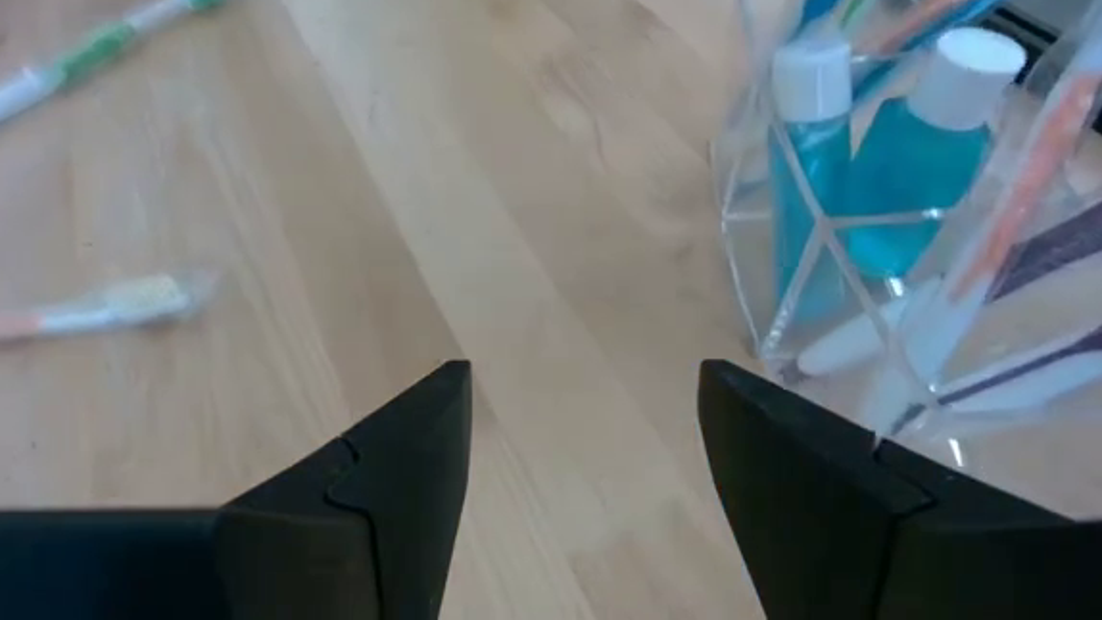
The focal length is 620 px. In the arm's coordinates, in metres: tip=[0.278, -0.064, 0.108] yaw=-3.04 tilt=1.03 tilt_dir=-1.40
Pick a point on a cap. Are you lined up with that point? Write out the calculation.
Cap: pixel (976, 62)
Spot straight below the gripper: (602, 552)
Offset right in the image ~ 0.106 m
Offset up in the image ~ 0.089 m
Image right, in the arm's axes = (cos(yaw), sin(yaw)) = (cos(-3.04), sin(-3.04)) = (-0.995, -0.101)
Image up, in the arm's axes = (-sin(yaw), cos(yaw)) = (0.101, -0.995)
Move = offset right * image right + offset up * image up = 0.106 * (-0.995, -0.101) + 0.089 * (0.101, -0.995) = (-0.096, -0.099) m
Goal = tip + move = (0.278, -0.064) + (-0.096, -0.099) = (0.182, -0.163) m
Length of the move = sqrt((-0.096)**2 + (-0.099)**2) = 0.138 m
Lined up (within 0.02 m)? 0.138 >= 0.02, so no
